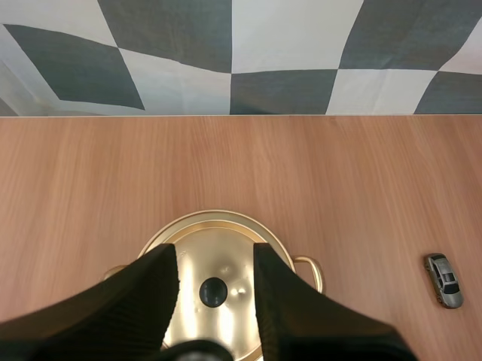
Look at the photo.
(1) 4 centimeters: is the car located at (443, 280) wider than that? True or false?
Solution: False.
